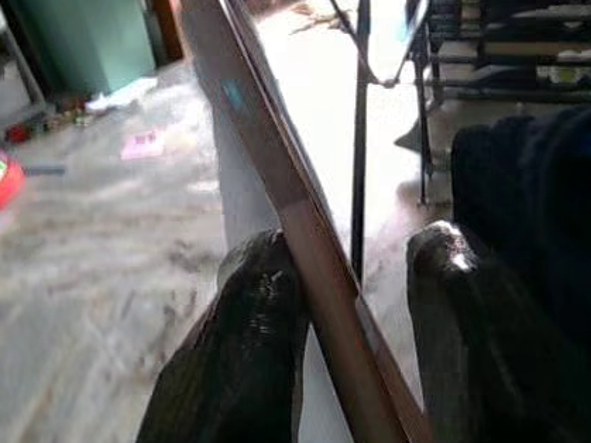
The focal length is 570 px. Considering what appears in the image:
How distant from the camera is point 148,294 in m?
1.284

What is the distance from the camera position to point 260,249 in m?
0.086

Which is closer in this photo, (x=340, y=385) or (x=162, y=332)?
(x=340, y=385)

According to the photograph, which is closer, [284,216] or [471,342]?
[471,342]

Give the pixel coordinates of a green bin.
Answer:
[92, 4]

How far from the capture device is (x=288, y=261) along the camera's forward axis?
0.279 ft

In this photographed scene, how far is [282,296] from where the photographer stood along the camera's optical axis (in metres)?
0.075

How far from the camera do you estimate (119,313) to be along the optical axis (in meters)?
1.248

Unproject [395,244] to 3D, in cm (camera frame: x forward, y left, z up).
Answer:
(130.9, -22.8, -5.3)

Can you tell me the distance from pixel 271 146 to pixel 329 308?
0.030 meters

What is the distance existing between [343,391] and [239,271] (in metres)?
0.022

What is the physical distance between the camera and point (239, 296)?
73mm

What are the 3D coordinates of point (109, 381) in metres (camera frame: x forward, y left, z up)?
(1.103, 0.357, -0.307)

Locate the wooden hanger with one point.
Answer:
(325, 308)

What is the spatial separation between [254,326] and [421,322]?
0.029m

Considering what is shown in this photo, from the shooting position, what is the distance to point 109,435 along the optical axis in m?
1.010

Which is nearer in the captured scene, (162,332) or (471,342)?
(471,342)

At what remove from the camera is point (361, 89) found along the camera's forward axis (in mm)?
809

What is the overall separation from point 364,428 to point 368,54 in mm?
782
